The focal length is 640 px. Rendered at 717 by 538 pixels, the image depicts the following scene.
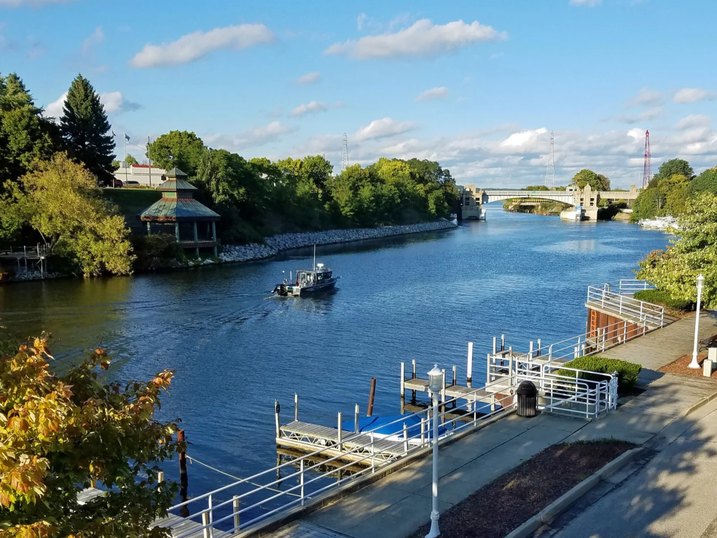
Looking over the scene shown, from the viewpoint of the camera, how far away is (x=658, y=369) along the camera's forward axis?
2580 centimetres

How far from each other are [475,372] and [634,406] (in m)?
14.1

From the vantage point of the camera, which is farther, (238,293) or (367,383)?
(238,293)

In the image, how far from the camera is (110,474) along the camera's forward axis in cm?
744

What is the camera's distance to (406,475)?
52.3ft

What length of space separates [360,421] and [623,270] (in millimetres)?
60481

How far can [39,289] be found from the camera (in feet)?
196

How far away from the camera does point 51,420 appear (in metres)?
6.32

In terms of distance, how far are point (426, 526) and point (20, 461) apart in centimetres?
908

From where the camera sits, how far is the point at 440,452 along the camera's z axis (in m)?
17.3

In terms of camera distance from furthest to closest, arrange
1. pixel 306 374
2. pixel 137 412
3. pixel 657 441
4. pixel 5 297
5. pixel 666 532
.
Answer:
pixel 5 297
pixel 306 374
pixel 657 441
pixel 666 532
pixel 137 412

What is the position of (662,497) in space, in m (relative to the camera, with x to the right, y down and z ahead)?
(6.79, 5.11, 14.29)

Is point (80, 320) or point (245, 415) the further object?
point (80, 320)

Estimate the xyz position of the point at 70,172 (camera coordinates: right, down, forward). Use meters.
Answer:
(-31.33, -10.48, 69.41)

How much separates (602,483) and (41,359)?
12.9 metres

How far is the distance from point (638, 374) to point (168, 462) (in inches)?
684

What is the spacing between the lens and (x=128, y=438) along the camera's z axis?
7648mm

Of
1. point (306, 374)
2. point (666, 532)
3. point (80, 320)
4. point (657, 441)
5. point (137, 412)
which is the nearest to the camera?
point (137, 412)

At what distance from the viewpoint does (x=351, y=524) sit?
43.7ft

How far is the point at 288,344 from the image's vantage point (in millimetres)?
40771

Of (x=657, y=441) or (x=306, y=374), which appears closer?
(x=657, y=441)

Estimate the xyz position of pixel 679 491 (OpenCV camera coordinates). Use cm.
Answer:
(732, 508, 1460)

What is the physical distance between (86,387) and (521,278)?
212ft
